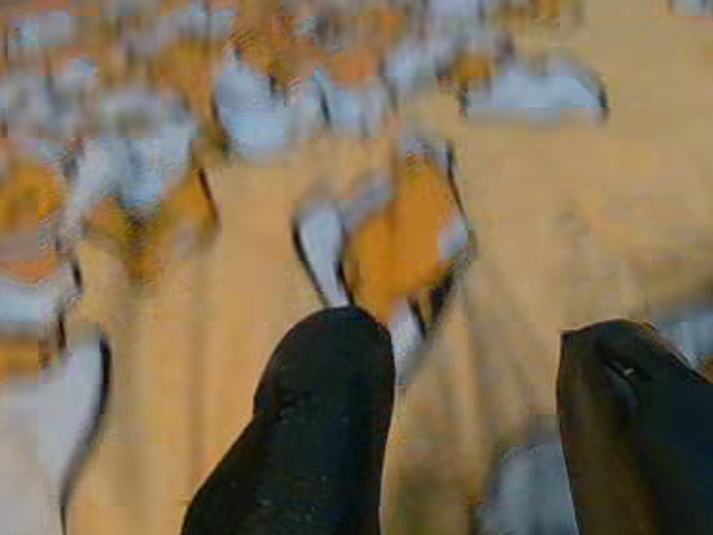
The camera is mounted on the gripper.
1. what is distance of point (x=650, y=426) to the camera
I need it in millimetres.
70
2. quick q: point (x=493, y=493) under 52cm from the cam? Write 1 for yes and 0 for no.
1
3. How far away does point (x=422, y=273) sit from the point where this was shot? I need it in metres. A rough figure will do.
0.42
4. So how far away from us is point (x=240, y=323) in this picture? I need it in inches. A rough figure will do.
16
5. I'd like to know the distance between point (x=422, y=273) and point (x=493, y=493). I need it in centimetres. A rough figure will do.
12
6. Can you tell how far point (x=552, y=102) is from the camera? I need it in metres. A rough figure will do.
0.60
